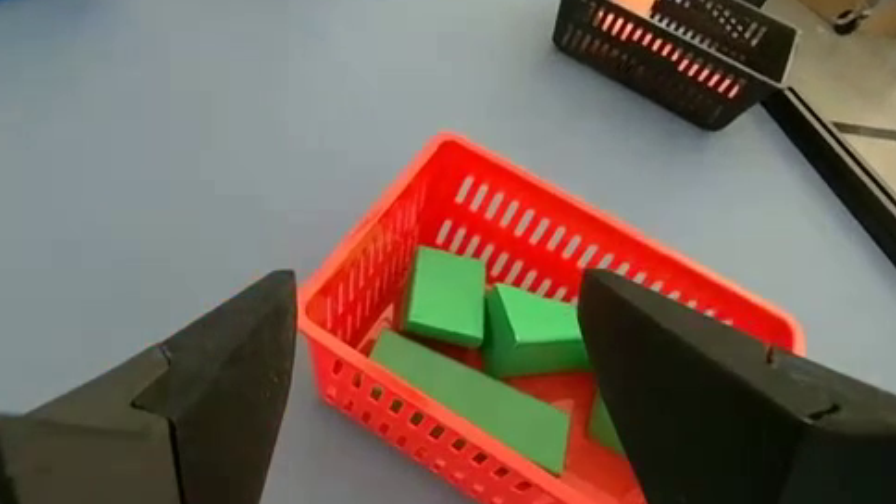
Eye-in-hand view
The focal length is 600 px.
The side-to-side move that centers the gripper on the block at (511, 415) is 36 mm to the right.
Laterally, the red basket at (465, 204) lies away from the gripper tips by 25 mm to the right.
